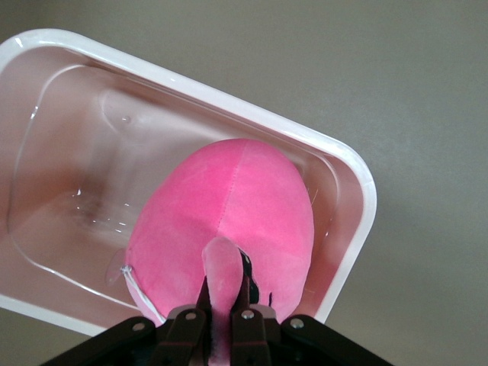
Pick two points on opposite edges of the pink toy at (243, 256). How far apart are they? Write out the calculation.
Real size ≈ 12.9 cm
Edge pixels: (155, 191), (300, 299)
Size in the image = √((300 - 155)² + (299 - 191)²) = 181 px
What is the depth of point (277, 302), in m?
0.194
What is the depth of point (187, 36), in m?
0.353
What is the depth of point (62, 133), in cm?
31.9
